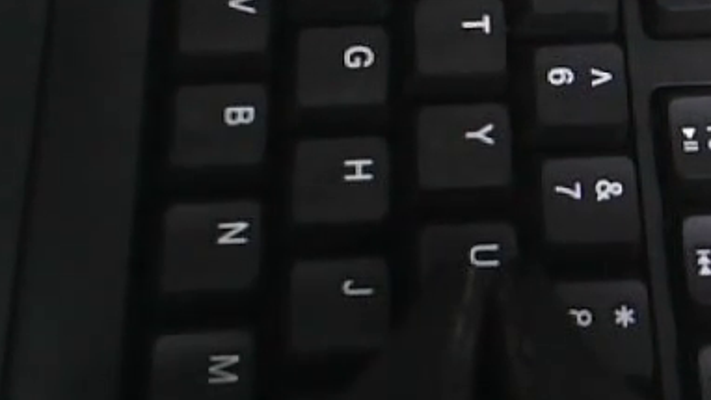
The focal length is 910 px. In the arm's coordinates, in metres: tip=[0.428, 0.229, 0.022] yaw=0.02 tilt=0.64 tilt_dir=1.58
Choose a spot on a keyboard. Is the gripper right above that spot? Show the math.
Keyboard: at (341, 2)
Going straight down, the gripper lands at: (483, 376)
Offset right in the image ≈ -0.024 m
Offset up in the image ≈ 0.058 m
Image right, in the arm's axes = (cos(yaw), sin(yaw)) = (cos(0.02), sin(0.02)) = (1.000, 0.020)
Image up, in the arm's axes = (-sin(yaw), cos(yaw)) = (-0.020, 1.000)
Move = offset right · image right + offset up · image up = -0.024 · (1.000, 0.020) + 0.058 · (-0.020, 1.000) = (-0.025, 0.058) m
Target = tip + move = (0.428, 0.229) + (-0.025, 0.058) = (0.403, 0.287) m
Length of the move = √((-0.025)² + 0.058²) = 0.063 m
Lined up (within 0.02 m)? 0.063 ≥ 0.02, so no
